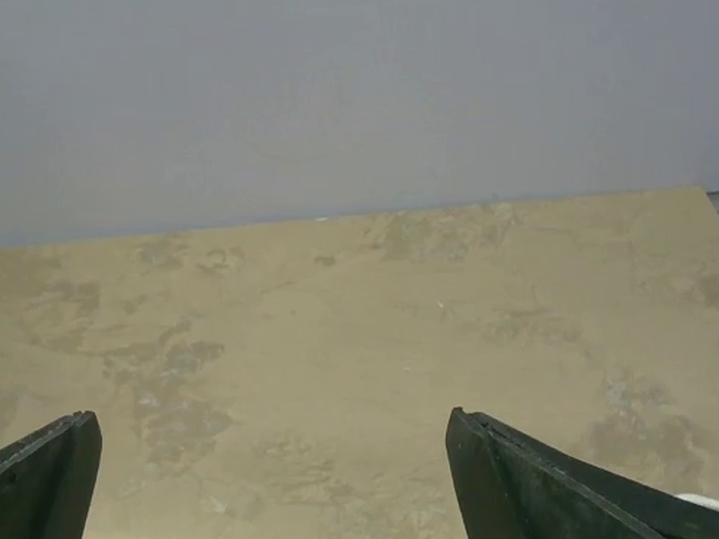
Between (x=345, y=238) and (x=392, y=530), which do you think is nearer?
(x=392, y=530)

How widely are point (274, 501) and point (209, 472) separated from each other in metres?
0.06

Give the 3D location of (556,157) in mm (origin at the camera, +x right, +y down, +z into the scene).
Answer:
(201, -116, 691)

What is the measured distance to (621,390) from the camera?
1.826 feet

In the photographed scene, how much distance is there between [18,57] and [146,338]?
1.009ft

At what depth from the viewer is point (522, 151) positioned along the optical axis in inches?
27.02

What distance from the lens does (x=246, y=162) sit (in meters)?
0.69

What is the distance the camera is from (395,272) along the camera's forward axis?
2.210 ft

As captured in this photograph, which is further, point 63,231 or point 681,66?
point 63,231

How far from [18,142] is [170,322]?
265mm

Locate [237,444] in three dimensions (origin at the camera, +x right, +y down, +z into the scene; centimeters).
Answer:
(-10.8, 15.5, 54.6)

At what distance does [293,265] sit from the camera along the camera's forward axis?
2.275ft

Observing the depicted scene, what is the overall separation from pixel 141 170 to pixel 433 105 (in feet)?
1.06

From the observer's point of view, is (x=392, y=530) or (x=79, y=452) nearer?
(x=79, y=452)

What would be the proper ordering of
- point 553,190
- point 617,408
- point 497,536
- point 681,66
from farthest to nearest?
1. point 553,190
2. point 681,66
3. point 617,408
4. point 497,536

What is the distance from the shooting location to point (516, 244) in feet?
2.25

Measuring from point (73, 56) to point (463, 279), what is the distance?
1.463ft

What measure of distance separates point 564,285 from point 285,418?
299 millimetres

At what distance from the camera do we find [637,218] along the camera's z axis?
69.6 centimetres

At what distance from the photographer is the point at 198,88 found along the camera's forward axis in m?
0.62

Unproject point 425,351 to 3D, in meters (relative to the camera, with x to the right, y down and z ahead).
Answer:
(0.060, 0.076, 0.601)

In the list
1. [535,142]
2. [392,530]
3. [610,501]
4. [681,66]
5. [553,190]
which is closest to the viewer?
[610,501]

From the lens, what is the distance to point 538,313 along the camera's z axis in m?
0.62
